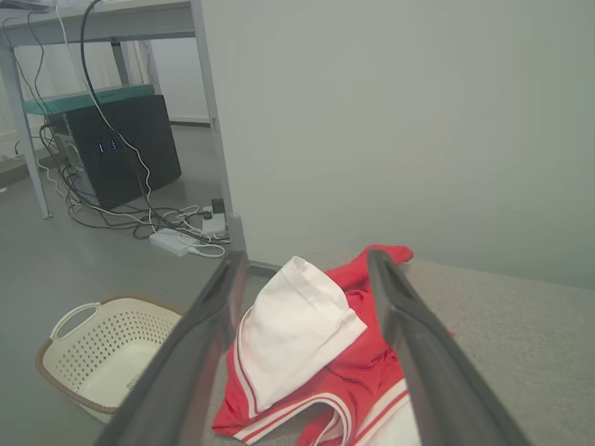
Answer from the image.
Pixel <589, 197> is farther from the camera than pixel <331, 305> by 25.4cm.
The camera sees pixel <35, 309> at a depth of 96.9cm.
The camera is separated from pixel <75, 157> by 139.2cm.
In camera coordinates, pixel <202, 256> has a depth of 120.4cm.
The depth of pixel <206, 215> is 144.8cm.
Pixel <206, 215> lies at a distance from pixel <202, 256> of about 30.0cm.
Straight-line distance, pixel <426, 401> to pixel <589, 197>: 74.8cm.
